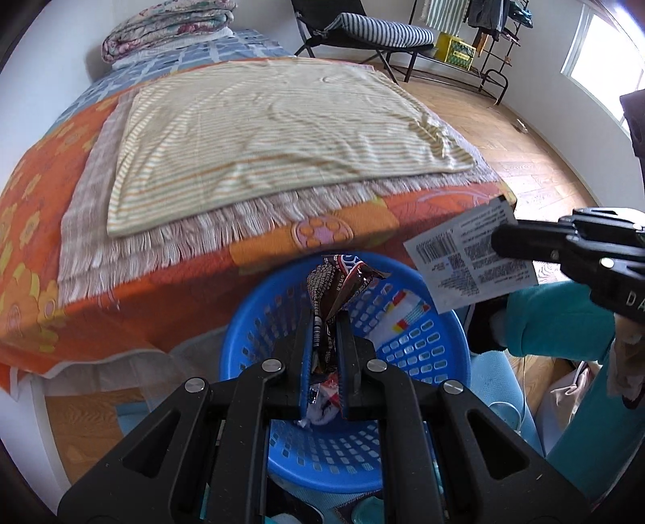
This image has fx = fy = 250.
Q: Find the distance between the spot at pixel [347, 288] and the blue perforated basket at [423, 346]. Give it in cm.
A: 21.4 centimetres
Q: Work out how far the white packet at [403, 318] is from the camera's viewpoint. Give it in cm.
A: 28.7 centimetres
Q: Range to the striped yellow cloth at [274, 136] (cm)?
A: 26.9 centimetres
